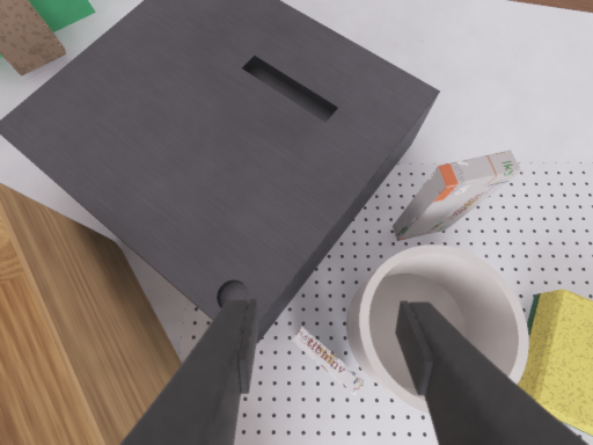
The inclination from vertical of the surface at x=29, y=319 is 90 deg.
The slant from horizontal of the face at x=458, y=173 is 0 deg.
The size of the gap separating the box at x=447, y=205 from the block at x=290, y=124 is 1 inch.
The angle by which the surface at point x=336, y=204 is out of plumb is 90 deg.
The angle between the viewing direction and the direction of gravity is 19 deg.
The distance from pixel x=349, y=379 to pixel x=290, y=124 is 6 inches.
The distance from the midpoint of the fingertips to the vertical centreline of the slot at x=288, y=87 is 6 inches.
